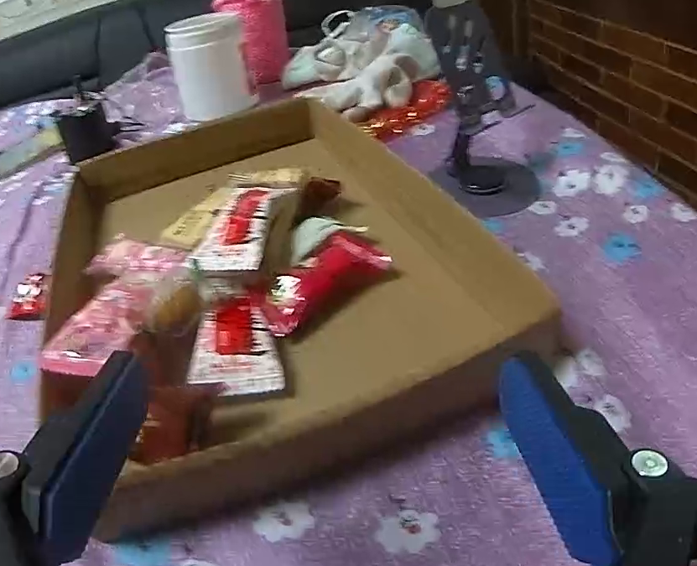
Input: distance camera the point at (91, 309)
Measure in cm. Answer in a sentence.
Output: Its depth is about 22 cm.
Input: distance from camera to the point at (82, 55) (cm)? Tell me briefly.
Output: Looks like 132 cm.
Input: Camera-to-point at (94, 273) range (cm)? Tell me briefly.
Output: Roughly 29 cm from the viewpoint.
Input: Which is farther away in this picture, the point at (38, 158) or the point at (517, 28)? Answer in a sentence.
Output: That would be the point at (517, 28).
Input: how about the point at (374, 349), is it farther than 40 cm from the camera
Reply YES or NO.
Output: NO
